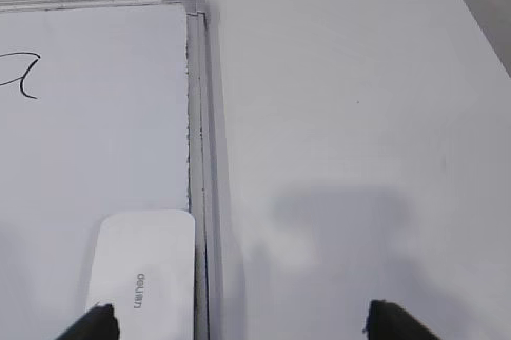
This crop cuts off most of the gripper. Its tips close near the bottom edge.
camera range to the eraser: 29.3 centimetres
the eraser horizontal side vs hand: left
